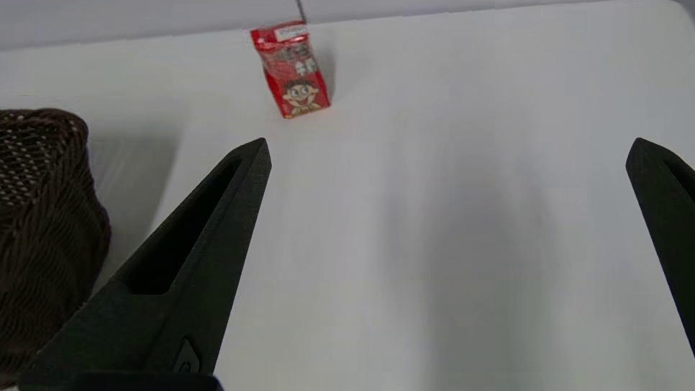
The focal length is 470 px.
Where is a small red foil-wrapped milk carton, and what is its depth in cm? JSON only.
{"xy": [283, 39], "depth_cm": 37.5}
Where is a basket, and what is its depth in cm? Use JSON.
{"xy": [24, 212], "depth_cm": 26.7}
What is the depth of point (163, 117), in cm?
45.7
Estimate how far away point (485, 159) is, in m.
0.390
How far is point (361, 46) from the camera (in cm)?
49.7
